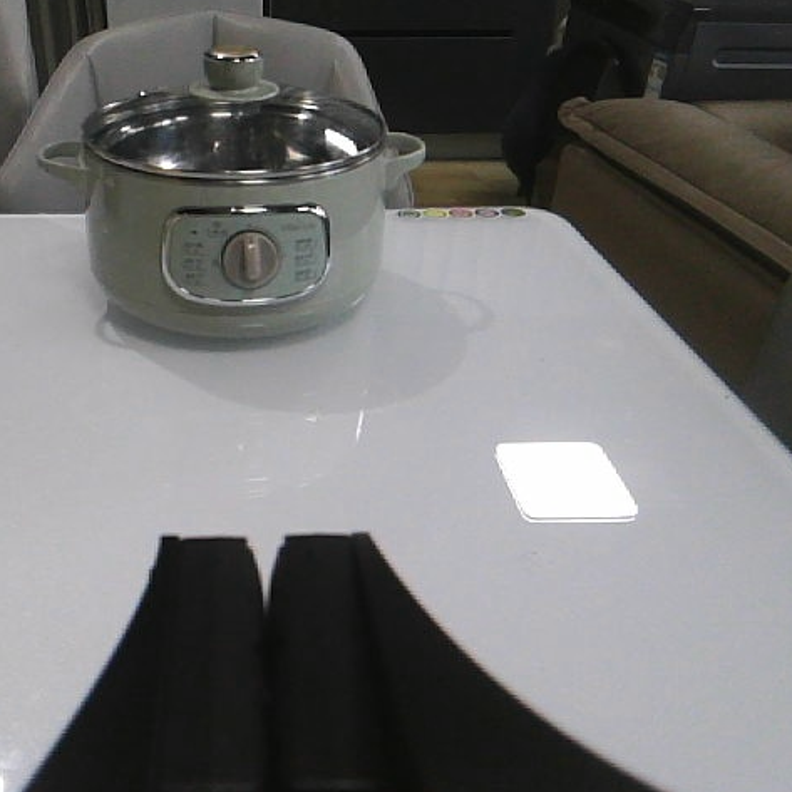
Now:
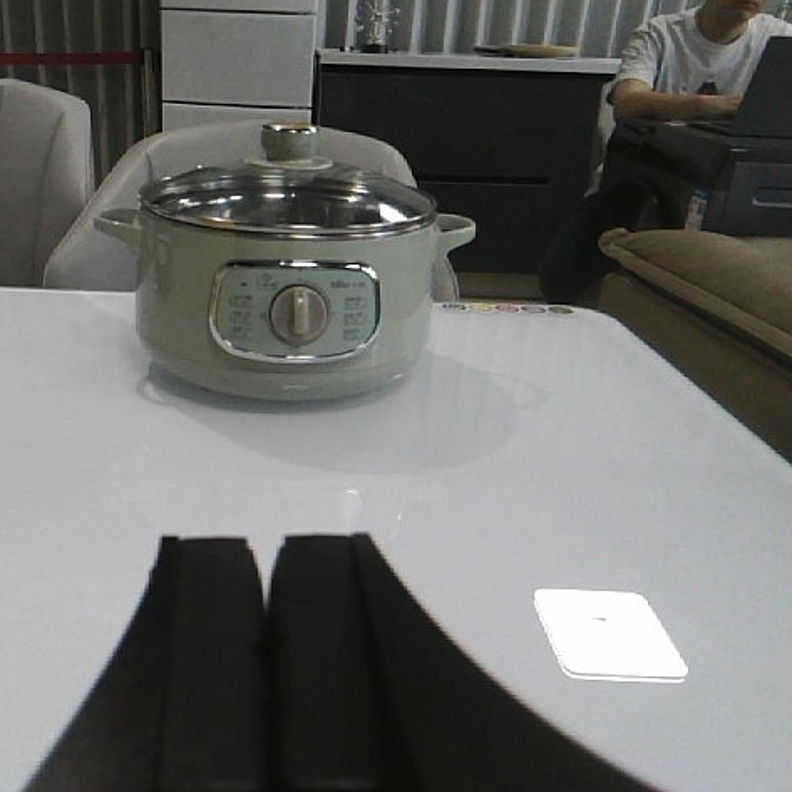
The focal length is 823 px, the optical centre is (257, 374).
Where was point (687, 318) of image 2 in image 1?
[642, 194]
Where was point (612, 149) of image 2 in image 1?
[575, 3]
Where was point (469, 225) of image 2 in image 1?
[419, 146]
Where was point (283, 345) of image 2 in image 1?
[237, 290]
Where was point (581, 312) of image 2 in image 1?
[533, 213]
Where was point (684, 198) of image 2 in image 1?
[644, 61]
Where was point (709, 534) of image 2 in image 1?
[638, 458]
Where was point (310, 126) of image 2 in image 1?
[255, 47]
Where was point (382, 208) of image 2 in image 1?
[332, 137]
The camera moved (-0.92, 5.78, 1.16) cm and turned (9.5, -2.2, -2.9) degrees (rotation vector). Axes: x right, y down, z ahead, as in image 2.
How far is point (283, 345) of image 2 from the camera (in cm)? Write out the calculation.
Same point in image 1: (237, 290)
Lens distortion: small
Corrected for the turn = (237, 290) rotated by (-9.5, 2.2, 2.9) degrees = (269, 427)
Disparity in y = 427 - 345 = 82 px
Pixels from centre = 427 - 374 = 53 px
Depth = (focal length · move down - pixels from centre · move ahead) / disparity = (823 · 5.78 - 53 · 1.16) / 82 = (4756.94 - 61.48) / 82 = 4695.46 / 82 = 57.3 cm
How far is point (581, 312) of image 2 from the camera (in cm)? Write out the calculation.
Same point in image 1: (533, 213)
Lens distortion: small
Corrected for the turn = (533, 213) rotated by (-9.5, 2.2, 2.9) degrees = (568, 365)
Disparity in y = 365 - 312 = 53 px
Pixels from centre = 365 - 374 = -9 px
Depth = (focal length · move down - pixels from centre · move ahead) / disparity = (823 · 5.78 - (-9) · 1.16) / 53 = (4756.94 - (-10.44)) / 53 = 4767.38 / 53 = 90.0 cm
